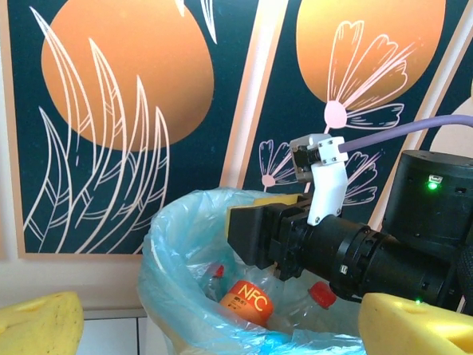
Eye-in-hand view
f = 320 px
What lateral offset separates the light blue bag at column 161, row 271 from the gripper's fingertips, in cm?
left by 4.8 cm
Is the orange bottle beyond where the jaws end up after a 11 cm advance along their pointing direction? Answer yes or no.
yes
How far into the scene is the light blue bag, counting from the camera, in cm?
26.3 cm
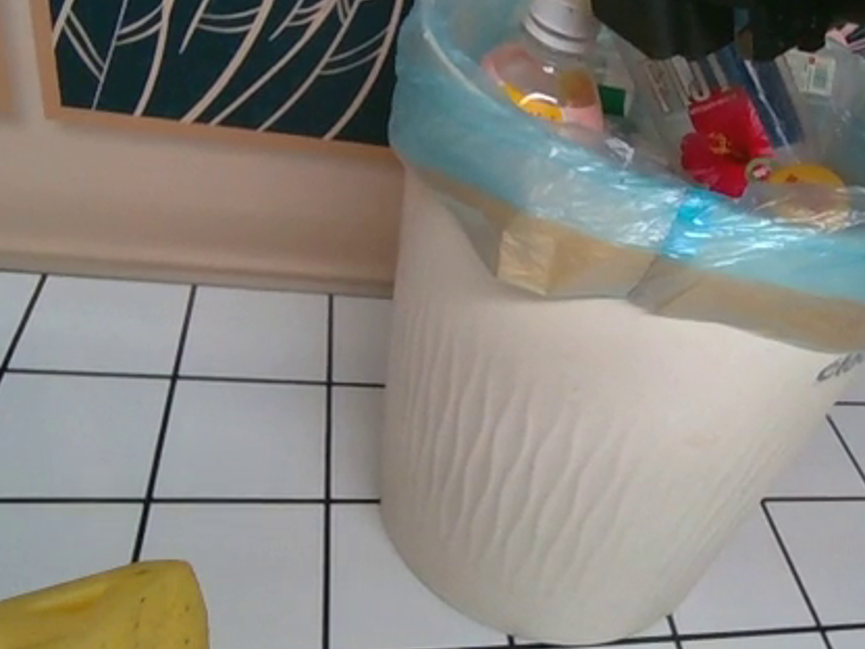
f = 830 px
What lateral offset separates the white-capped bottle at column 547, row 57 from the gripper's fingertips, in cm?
left by 0.7 cm
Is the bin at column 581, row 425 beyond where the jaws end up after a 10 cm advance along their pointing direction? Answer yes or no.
yes
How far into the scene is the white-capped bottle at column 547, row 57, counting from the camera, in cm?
33.1 cm
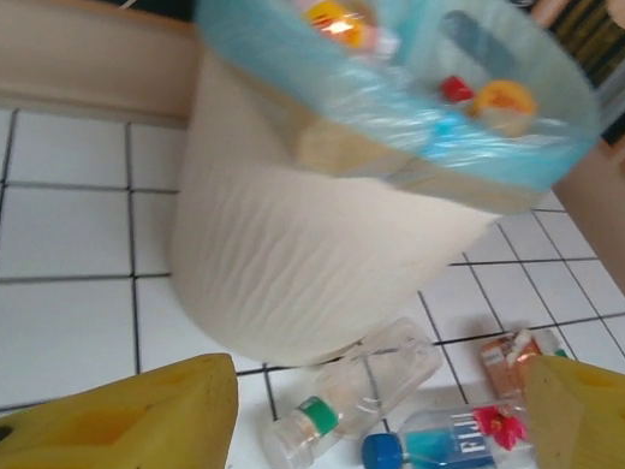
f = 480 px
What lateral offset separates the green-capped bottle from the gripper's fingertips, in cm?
left by 2.2 cm
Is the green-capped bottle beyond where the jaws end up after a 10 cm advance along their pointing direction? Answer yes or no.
yes
